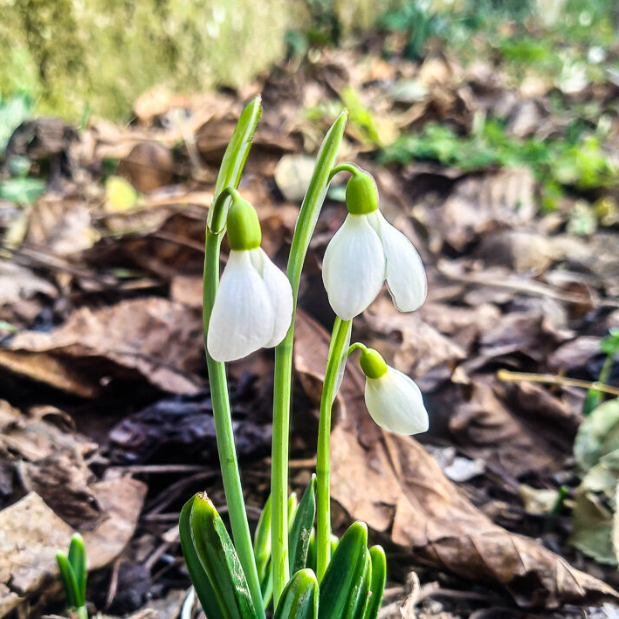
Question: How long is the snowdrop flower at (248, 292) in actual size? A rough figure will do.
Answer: I'd put the snowdrop flower at (248, 292) at 25 mm.

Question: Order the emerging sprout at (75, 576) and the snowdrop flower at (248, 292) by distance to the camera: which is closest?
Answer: The snowdrop flower is closer.

